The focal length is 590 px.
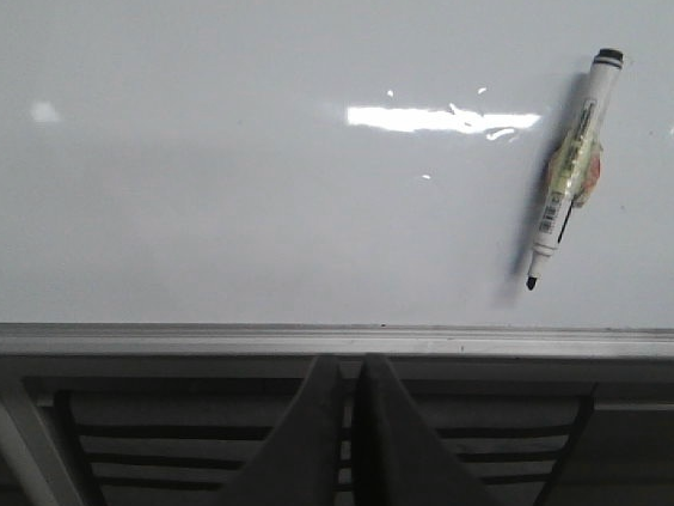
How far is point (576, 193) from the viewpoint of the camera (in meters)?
0.319

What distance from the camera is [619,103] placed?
13.15 inches

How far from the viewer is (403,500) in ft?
0.228

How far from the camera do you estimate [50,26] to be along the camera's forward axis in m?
0.322

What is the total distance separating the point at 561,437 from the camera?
0.474 meters

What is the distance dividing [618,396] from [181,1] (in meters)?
0.415

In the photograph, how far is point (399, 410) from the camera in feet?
0.297

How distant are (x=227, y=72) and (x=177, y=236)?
0.097 meters

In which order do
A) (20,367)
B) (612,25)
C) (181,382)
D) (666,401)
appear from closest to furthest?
(612,25) < (20,367) < (181,382) < (666,401)

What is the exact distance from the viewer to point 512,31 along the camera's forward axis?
326mm

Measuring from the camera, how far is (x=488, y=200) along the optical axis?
34.2 centimetres

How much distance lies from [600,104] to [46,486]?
0.464 m

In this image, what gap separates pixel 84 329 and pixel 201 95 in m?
0.151

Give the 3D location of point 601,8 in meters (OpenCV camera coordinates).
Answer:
(0.149, -0.137, 0.325)

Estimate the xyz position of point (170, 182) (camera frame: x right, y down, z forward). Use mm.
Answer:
(-94, -40, 336)

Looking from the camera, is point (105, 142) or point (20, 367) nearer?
point (105, 142)

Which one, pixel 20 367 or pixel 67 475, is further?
pixel 67 475

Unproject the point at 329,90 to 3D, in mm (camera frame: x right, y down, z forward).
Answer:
(-4, -92, 329)

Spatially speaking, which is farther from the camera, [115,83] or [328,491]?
[115,83]

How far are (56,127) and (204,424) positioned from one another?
0.234 m

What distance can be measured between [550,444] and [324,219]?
0.937ft

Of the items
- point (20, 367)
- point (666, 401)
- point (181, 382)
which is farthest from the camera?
point (666, 401)

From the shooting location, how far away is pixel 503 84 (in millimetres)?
330
